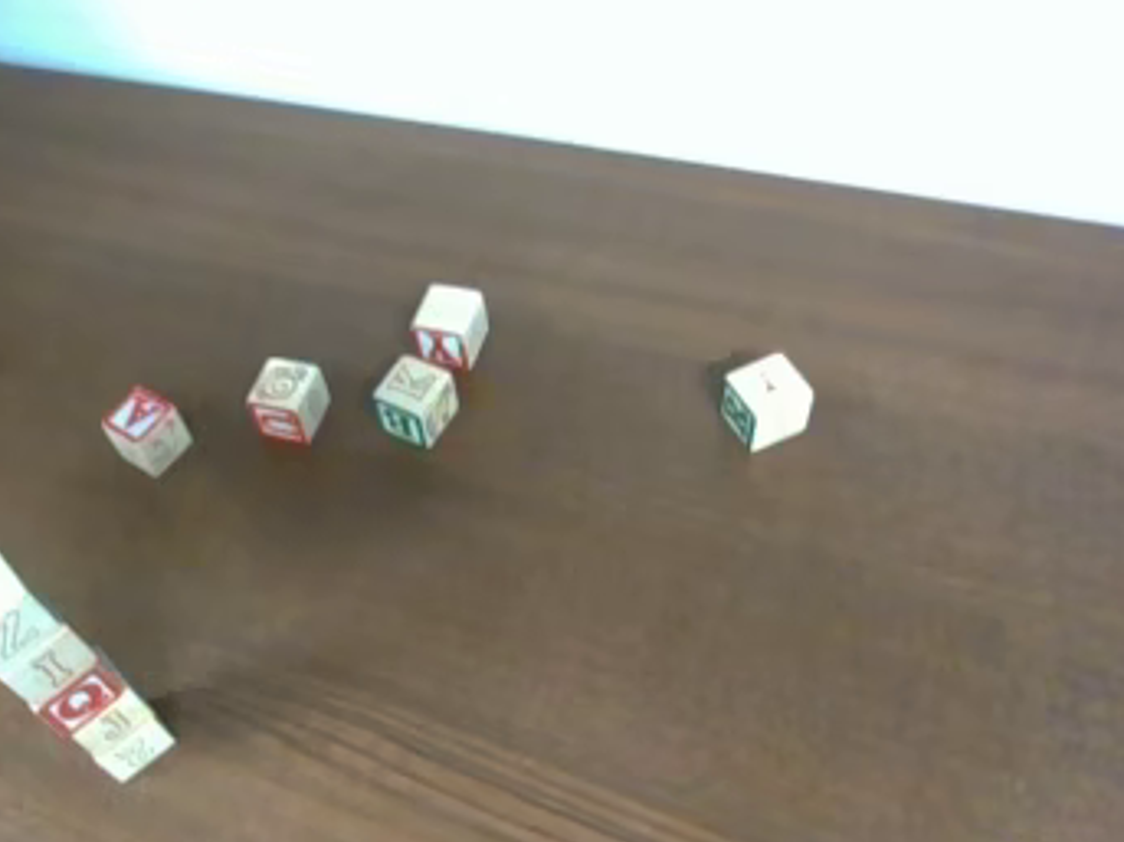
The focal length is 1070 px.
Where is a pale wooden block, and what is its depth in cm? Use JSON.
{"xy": [411, 398], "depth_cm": 53.8}
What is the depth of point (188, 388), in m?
0.609
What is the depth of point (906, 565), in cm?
48.1
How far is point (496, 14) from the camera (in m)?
0.620
